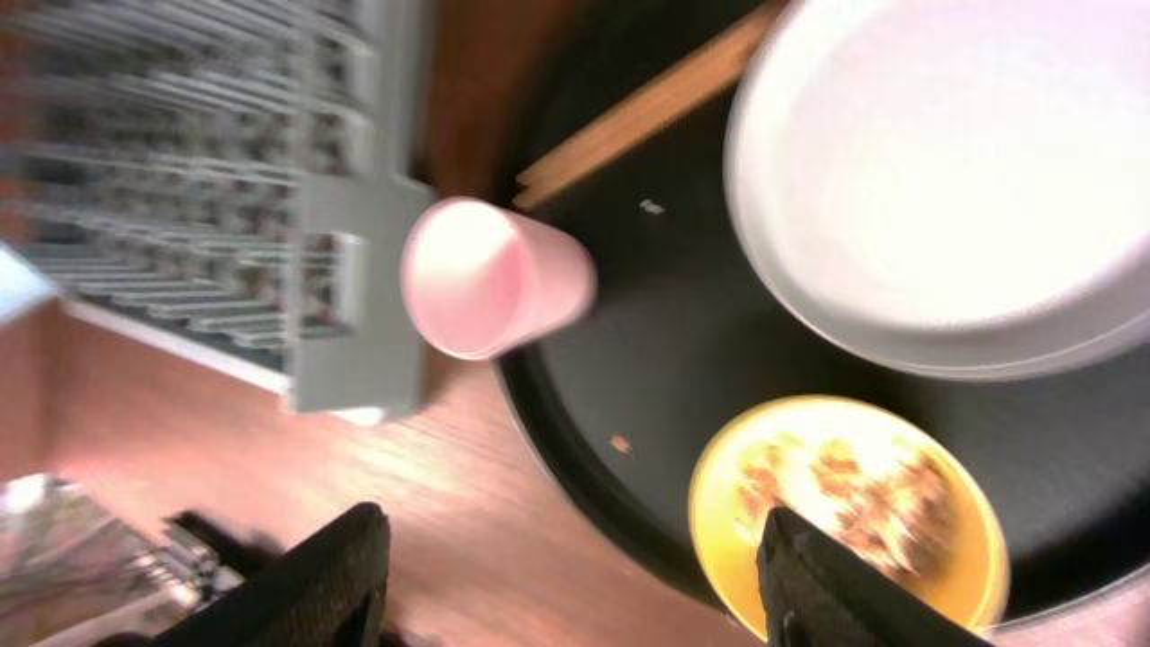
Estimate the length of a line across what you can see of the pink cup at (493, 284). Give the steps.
Real size ≈ 7.4 cm
Endpoints: (467, 359), (519, 215)
Apparent size = √((519 − 467)² + (359 − 215)²) = 153 px
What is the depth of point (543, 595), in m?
0.386
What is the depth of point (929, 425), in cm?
26.6
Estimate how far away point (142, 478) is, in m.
0.644
